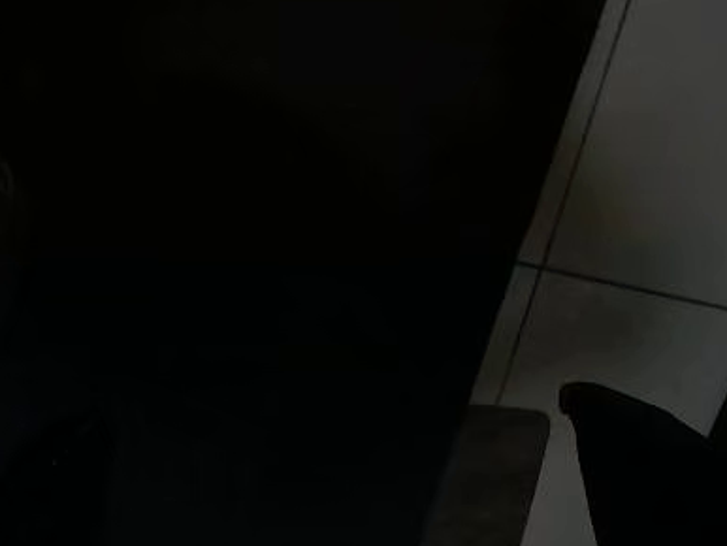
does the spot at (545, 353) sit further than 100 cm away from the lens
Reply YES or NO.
NO
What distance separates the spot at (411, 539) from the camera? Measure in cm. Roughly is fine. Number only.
65
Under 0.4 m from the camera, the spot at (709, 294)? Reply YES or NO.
NO
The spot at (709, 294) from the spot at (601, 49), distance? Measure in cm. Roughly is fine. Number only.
23
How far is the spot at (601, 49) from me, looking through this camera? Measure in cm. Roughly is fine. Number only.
57
